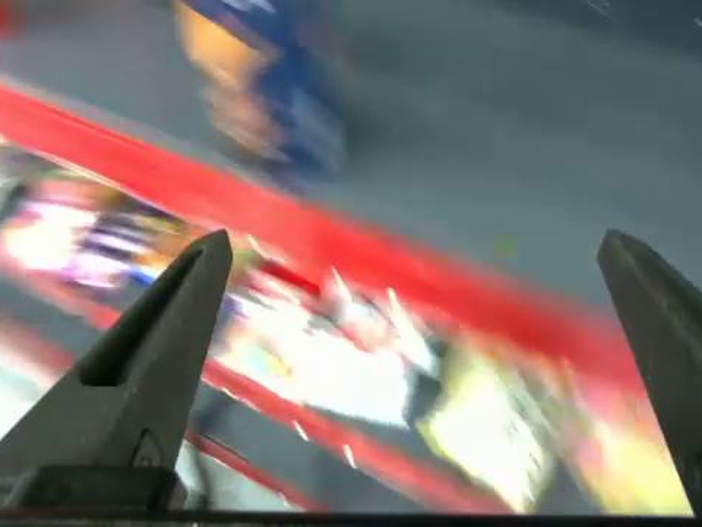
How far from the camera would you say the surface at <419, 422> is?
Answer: approximately 0.619 m
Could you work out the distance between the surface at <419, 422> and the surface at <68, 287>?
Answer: approximately 0.564 m
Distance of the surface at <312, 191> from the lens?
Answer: approximately 0.287 m
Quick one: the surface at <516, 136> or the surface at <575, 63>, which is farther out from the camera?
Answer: the surface at <575, 63>
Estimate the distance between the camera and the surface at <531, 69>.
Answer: approximately 0.378 m
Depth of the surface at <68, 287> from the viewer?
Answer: approximately 0.758 m
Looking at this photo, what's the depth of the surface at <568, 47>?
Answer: approximately 0.398 m
